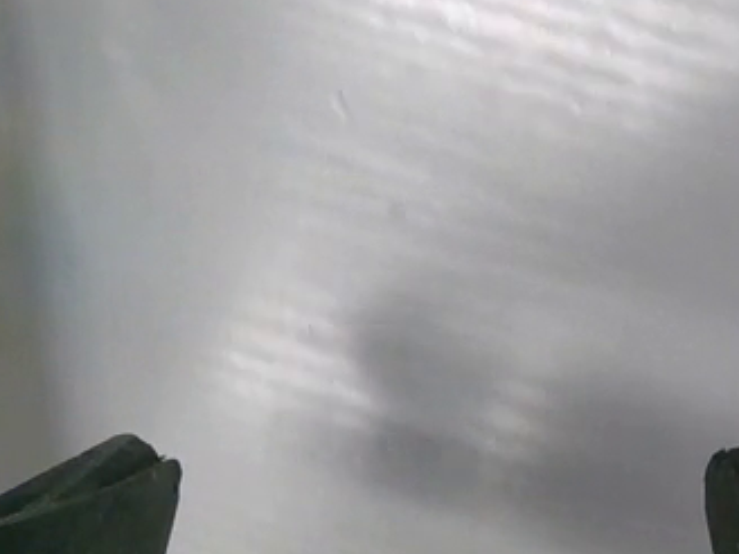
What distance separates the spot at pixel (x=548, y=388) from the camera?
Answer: ~17.8 cm
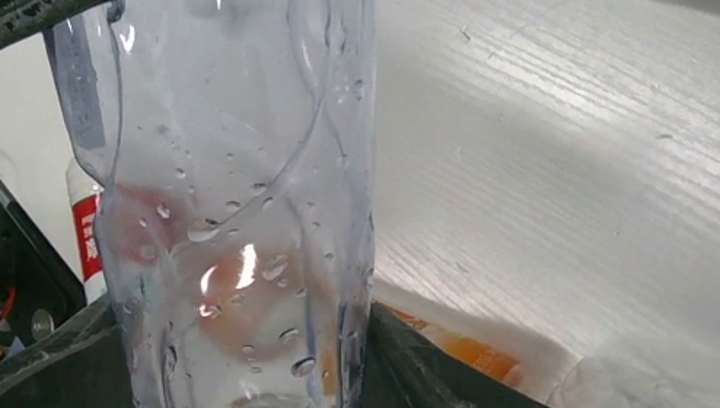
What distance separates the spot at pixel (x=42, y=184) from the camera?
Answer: ~52.0 cm
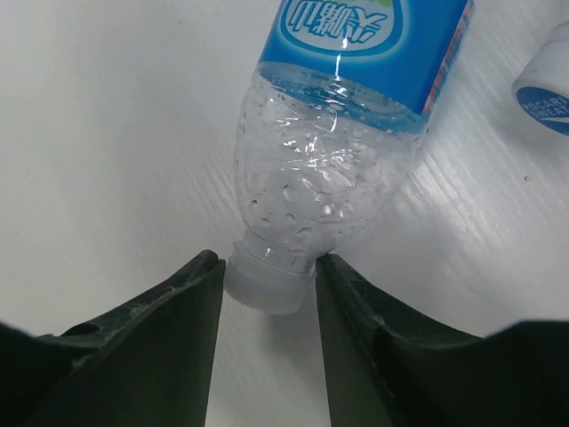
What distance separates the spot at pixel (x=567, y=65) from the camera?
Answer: ~10.4 cm
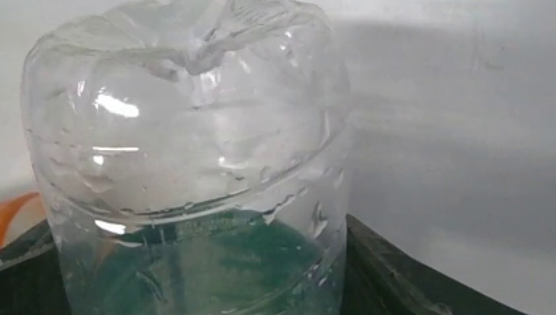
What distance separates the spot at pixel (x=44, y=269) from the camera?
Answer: ~10.1 cm
